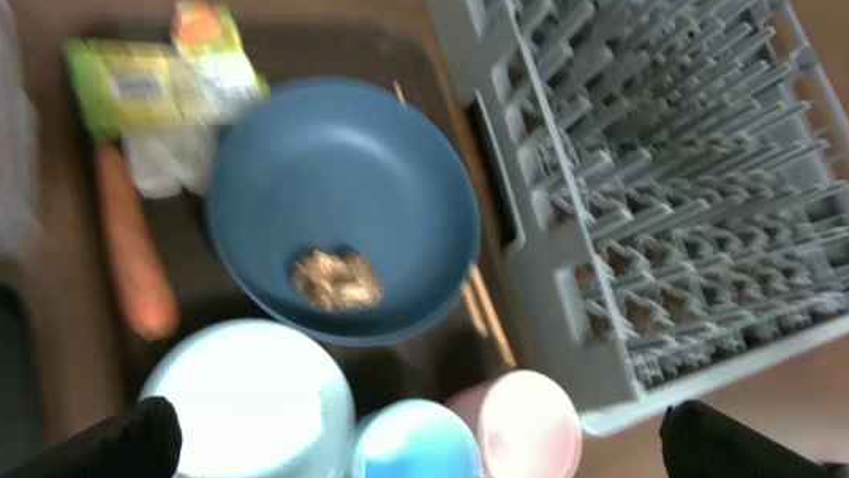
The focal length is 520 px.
**Question:** The gripper should point straight at the light blue cup at <416, 459>. How far must it move in each in-plane direction?
**Answer:** Left 0.6 cm, then down 20.5 cm.

**Question:** How far does the hand have to reach forward to get level with the dark blue bowl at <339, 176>?
**Answer:** 33.2 cm.

**Question:** How far left/right must the TCP travel to sit in line with the dark blue bowl?
**Answer:** Left 7.1 cm.

**Question:** How far is it, along the gripper's heading, from the fingertips to the light blue cup at <416, 459>?
**Answer:** 17.2 cm.

